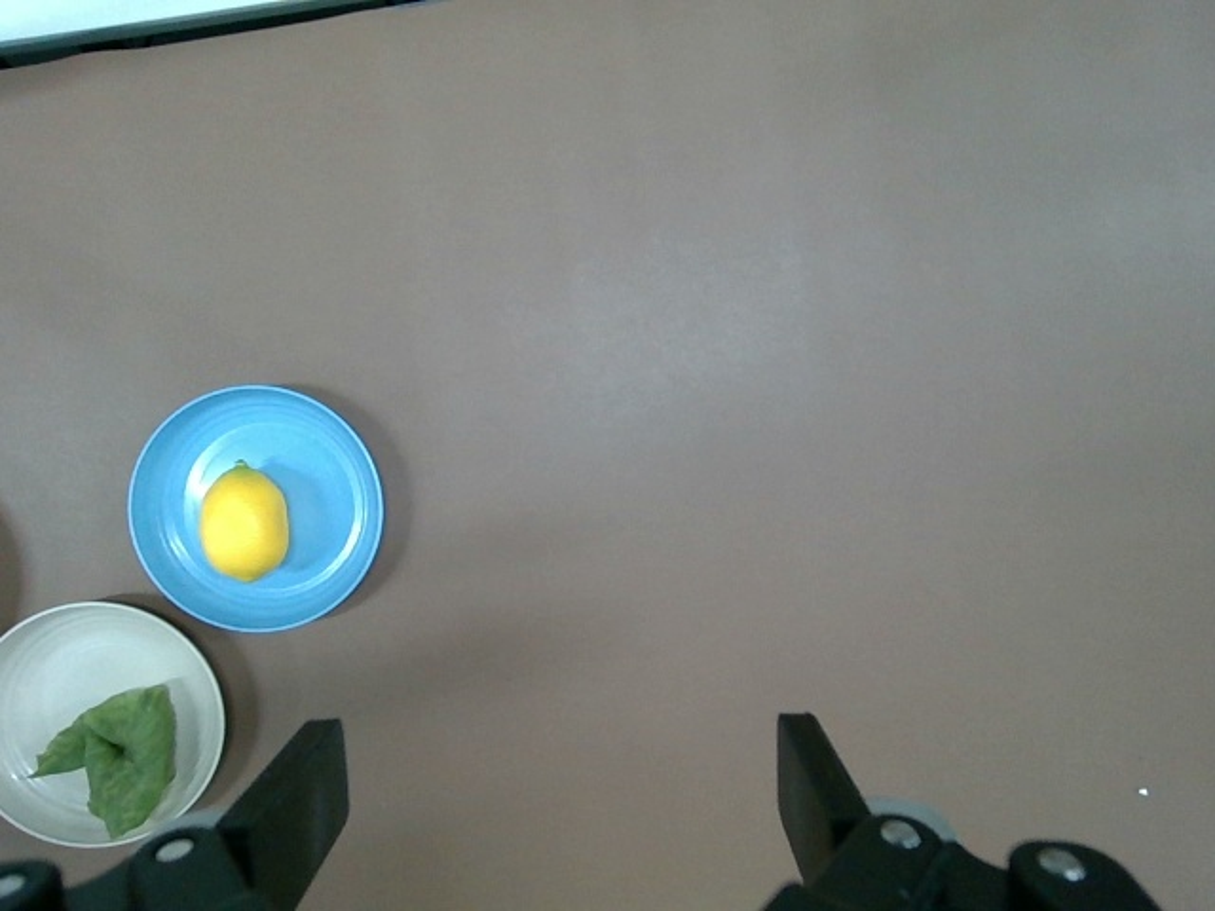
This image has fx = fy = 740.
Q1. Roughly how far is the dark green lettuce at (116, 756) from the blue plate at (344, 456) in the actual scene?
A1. That's roughly 30.3 centimetres.

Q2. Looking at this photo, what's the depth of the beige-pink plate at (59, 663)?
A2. Around 59.7 centimetres.

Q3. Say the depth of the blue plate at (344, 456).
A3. 60.2 centimetres, roughly.

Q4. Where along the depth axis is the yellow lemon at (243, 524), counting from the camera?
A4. Estimated at 54.7 centimetres.

